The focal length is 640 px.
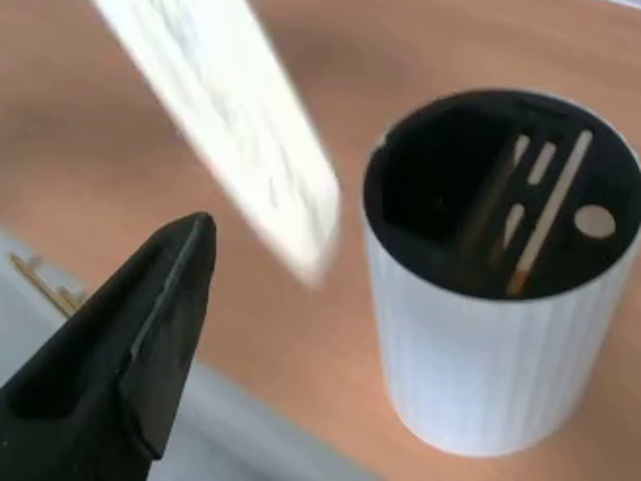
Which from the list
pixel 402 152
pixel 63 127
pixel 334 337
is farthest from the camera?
pixel 63 127

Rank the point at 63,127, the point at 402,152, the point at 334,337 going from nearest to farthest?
the point at 402,152, the point at 334,337, the point at 63,127

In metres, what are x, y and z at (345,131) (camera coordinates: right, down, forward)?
(0.026, -0.105, 0.615)

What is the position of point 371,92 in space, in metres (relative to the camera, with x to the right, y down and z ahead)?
(0.053, -0.150, 0.646)

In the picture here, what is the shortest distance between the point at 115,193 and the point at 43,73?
245 millimetres

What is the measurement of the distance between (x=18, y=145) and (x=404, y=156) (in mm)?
498

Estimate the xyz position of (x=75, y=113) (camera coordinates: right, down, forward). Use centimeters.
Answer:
(-25.2, -13.2, 70.7)

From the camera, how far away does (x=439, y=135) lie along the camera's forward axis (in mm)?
337

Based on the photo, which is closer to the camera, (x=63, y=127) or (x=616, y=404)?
(x=616, y=404)

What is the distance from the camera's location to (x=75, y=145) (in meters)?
0.67

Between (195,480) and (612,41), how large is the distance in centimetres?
101.9

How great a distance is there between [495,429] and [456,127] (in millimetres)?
177

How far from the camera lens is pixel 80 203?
2.024 feet

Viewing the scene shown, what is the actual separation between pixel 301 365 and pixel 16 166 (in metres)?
0.38

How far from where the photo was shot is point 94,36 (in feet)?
2.62

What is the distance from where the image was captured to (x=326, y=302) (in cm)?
49.3

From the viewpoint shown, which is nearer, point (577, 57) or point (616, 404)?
point (616, 404)

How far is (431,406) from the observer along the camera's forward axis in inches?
14.36

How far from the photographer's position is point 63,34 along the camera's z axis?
815 mm

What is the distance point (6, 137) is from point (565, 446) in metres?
0.62

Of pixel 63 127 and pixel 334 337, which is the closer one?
pixel 334 337

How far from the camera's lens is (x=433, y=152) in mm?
337

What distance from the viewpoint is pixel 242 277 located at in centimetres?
52.2
